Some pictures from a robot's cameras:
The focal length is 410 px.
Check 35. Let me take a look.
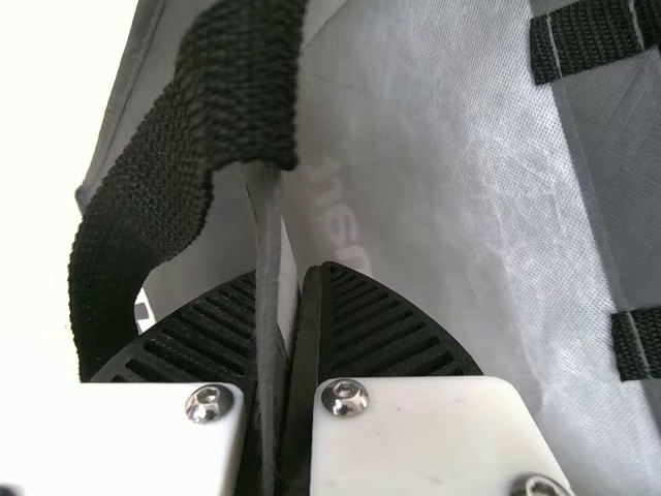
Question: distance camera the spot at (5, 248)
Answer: 36.2 centimetres

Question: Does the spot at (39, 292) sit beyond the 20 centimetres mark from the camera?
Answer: yes

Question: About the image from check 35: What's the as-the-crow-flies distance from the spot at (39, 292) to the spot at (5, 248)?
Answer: 4.9 centimetres

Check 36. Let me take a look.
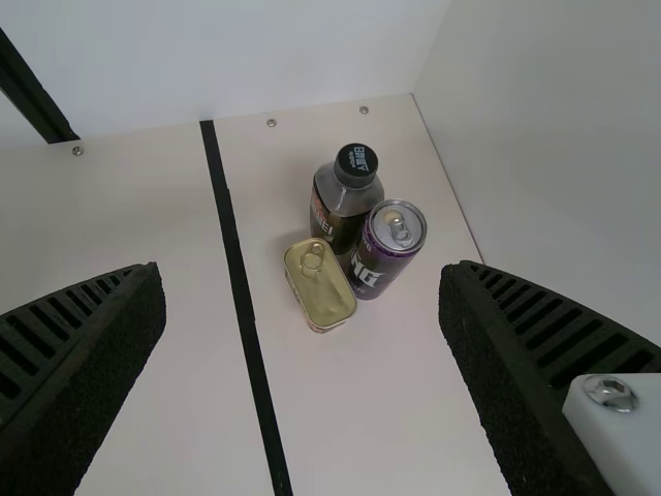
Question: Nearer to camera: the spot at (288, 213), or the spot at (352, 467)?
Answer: the spot at (352, 467)

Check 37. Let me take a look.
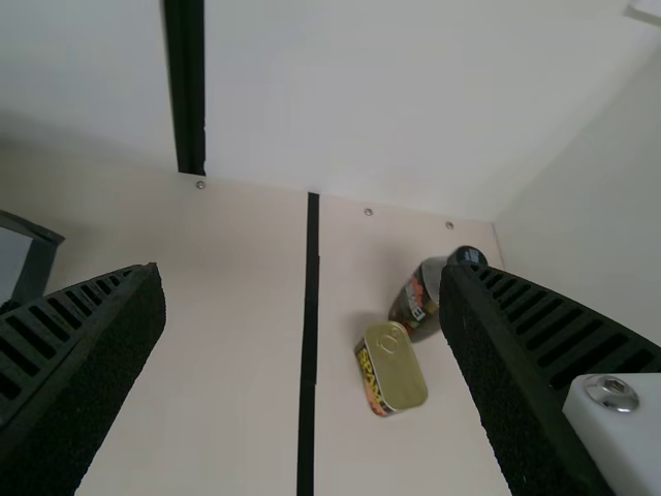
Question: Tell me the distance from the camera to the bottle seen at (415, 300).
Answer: 46.0 centimetres

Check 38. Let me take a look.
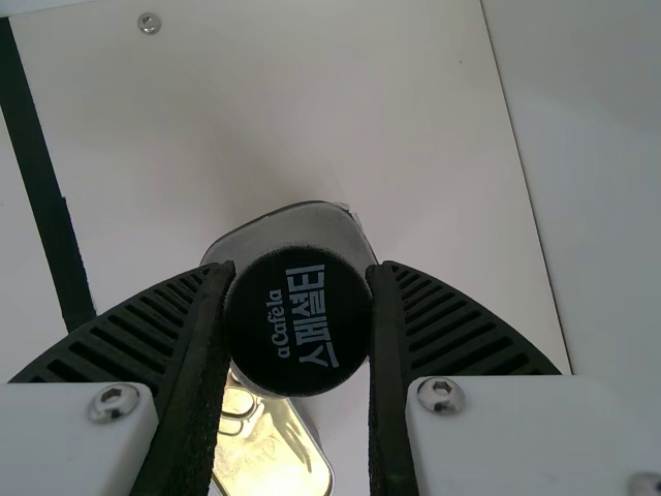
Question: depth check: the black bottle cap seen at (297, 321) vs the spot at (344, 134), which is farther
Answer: the spot at (344, 134)

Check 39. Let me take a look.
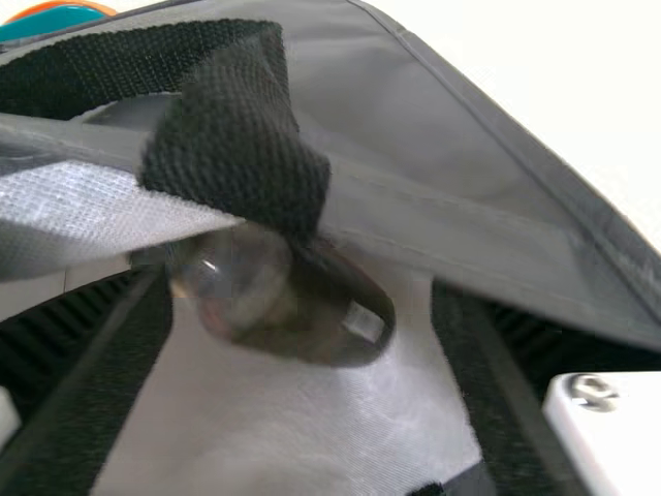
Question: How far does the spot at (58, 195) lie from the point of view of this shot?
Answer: 8.5 centimetres

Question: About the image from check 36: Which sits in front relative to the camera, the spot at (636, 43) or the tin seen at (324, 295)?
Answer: the spot at (636, 43)

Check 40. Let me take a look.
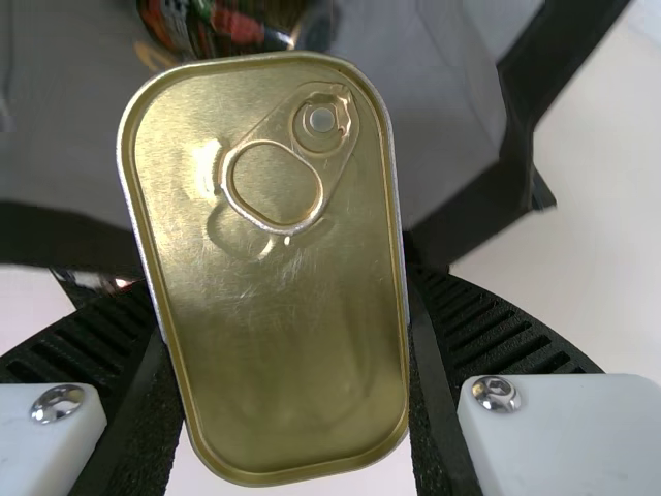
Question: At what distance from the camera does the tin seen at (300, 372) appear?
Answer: 9.0 centimetres

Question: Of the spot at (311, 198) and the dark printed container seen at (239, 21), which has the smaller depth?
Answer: the spot at (311, 198)

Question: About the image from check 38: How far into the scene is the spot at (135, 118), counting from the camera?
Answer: 24.9 centimetres

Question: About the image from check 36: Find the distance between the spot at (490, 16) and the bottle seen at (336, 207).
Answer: 26.9 centimetres

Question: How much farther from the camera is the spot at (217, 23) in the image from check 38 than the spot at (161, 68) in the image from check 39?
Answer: 12.1 centimetres

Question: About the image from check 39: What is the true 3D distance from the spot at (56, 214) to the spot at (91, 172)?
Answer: 1.3 centimetres

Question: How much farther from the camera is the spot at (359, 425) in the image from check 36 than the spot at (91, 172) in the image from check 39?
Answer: 35.6 centimetres

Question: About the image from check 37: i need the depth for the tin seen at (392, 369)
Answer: 45.8 centimetres

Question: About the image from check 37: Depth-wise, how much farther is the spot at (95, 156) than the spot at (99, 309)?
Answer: 47.8 centimetres

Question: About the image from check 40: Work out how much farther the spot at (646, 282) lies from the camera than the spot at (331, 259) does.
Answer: 16.8 centimetres

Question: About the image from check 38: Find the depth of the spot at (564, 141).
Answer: 24.7 centimetres

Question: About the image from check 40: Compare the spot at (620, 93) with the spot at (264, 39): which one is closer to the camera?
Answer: the spot at (264, 39)

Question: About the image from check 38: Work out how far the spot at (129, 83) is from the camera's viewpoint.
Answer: 24.9 centimetres

